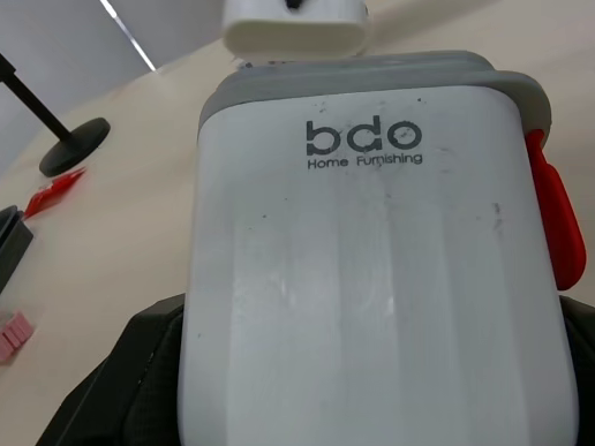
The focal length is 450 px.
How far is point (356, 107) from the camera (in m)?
0.079
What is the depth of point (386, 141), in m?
0.075
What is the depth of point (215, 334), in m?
0.068
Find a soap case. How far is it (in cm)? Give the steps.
Location: (377, 312)
Edge pixels: (185, 317), (557, 295)
Apparent span = sqrt((557 - 185)^2 + (317 - 295)^2) = 373 px
Actual span: about 5.8 cm
Distance from the camera = focal length * actual span / apparent span = 450 * 5.8 / 373 = 7.0 cm
